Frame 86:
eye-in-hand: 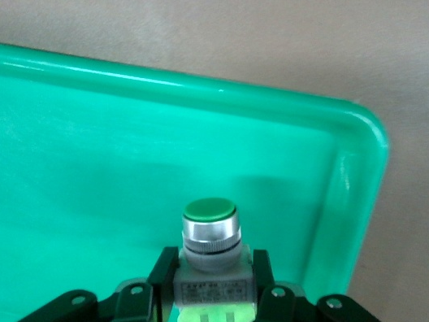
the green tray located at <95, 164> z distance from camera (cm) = 22
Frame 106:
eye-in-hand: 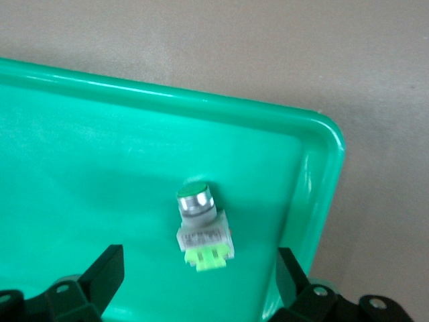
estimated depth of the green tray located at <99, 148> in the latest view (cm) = 21
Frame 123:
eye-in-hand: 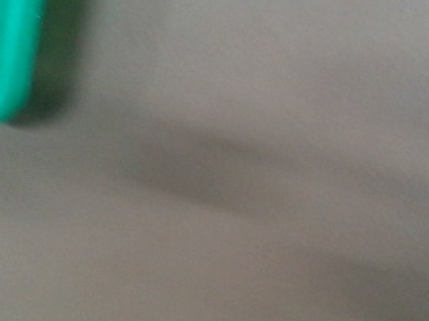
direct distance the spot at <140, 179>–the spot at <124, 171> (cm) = 1
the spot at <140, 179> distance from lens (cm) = 26
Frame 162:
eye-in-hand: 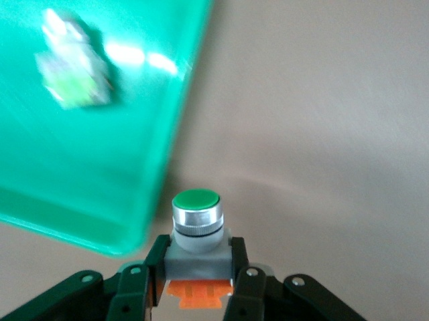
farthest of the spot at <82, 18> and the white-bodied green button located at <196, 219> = spot at <82, 18>
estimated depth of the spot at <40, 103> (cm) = 23
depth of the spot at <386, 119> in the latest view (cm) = 21
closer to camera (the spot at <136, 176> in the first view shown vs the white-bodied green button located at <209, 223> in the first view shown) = white-bodied green button located at <209, 223> in the first view shown
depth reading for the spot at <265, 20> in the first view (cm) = 18
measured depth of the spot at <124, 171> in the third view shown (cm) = 26
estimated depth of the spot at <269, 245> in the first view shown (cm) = 22
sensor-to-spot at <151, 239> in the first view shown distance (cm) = 23
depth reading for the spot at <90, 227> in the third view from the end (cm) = 23
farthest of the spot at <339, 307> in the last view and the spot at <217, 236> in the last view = spot at <217, 236> in the last view
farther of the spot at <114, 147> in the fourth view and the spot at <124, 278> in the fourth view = spot at <114, 147> in the fourth view
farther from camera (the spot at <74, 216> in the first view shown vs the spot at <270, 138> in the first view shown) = spot at <74, 216> in the first view shown
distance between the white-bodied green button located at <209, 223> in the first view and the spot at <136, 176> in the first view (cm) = 9
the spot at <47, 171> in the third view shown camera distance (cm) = 27
